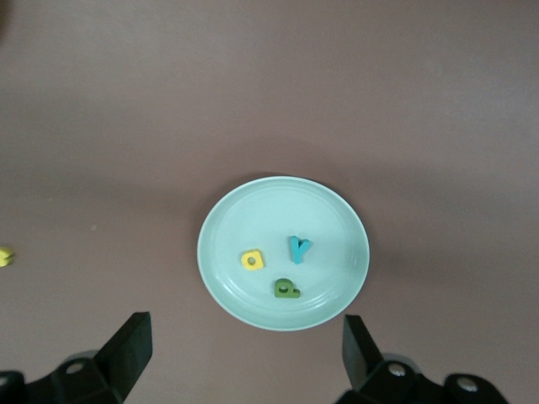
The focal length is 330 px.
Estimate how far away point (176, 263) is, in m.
0.417
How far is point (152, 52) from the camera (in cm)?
34.3
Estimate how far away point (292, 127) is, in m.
0.357
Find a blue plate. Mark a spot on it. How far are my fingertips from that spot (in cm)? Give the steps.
Where the fingertips would meet: at (250, 321), depth ≈ 16.4 cm
Blue plate: at (268, 210), depth ≈ 38.0 cm
Ahead = object depth − fingertip depth = 38.0 − 16.4 = 21.6 cm
Right of the fingertips ≈ 0.7 cm
Down from the fingertips ≈ -5.1 cm
Straight-line distance = √(ahead² + right² + down²) = √(21.6² + 0.7² + (-5.1)²) = 22.2 cm
